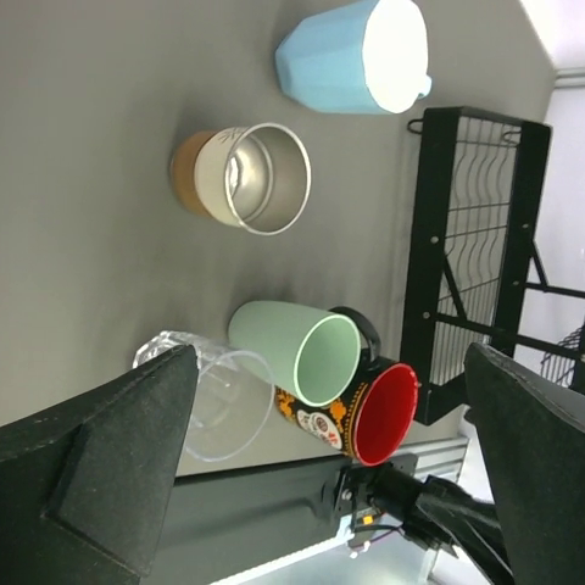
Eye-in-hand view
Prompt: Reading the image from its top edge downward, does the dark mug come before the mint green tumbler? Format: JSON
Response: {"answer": "no"}

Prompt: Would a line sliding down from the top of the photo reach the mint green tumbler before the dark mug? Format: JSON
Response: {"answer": "yes"}

